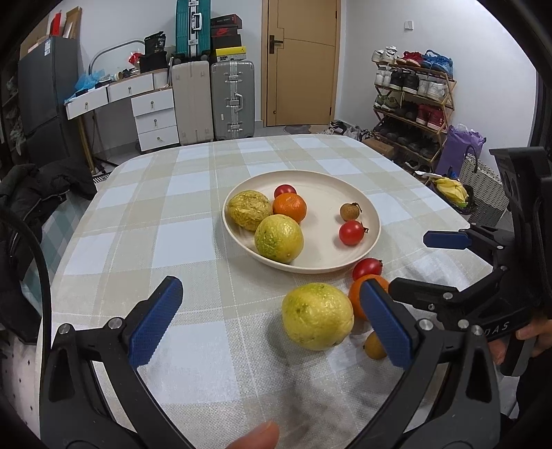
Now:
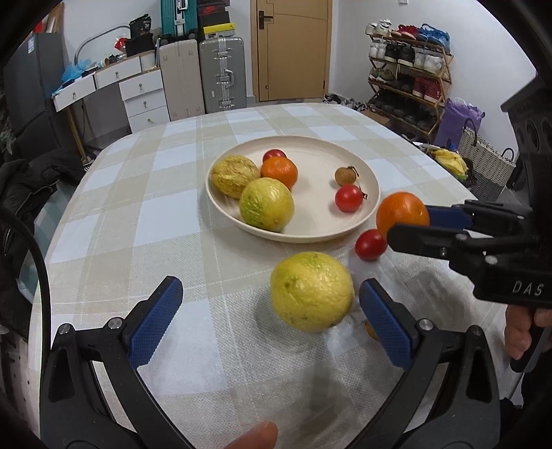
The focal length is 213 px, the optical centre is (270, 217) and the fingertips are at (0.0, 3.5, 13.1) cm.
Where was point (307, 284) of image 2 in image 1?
[315, 310]
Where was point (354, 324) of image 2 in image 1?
[353, 345]
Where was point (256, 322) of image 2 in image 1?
[267, 342]
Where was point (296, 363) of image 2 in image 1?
[301, 377]
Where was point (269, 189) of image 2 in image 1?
[283, 226]
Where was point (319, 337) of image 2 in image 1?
[323, 355]
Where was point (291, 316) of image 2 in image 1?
[300, 336]
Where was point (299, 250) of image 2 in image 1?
[307, 280]
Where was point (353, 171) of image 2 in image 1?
[356, 207]
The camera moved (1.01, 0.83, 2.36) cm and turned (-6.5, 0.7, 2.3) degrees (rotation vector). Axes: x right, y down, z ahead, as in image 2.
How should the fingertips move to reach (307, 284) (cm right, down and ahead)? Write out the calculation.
In image 1: (315, 310)
Lens distortion: small
With the camera's turn undone = (315, 310) rotated by (6.5, -0.7, -2.3) degrees = (314, 281)
Disparity in x = 314 − 307 = 7 px, too small to triangulate
Depth ≈ 11.6 cm
Right of the camera ≈ 2.1 cm
Down from the camera ≈ 3.8 cm
Offset = (right, down, depth) − fingertips = (2.1, 3.8, 11.6) − (0.0, 3.5, 13.1) = (2.1, 0.3, -1.5) cm
Between the fingers? maybe
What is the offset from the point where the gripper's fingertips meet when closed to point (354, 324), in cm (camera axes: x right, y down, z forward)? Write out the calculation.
In image 1: (353, 345)
Lens distortion: too large to triangulate
Depth ≈ 13.9 cm
Right of the camera ≈ 6.5 cm
Down from the camera ≈ 8.2 cm
Offset = (right, down, depth) − fingertips = (6.5, 8.2, 13.9) − (0.0, 3.5, 13.1) = (6.5, 4.7, 0.8) cm
Between the fingers? no
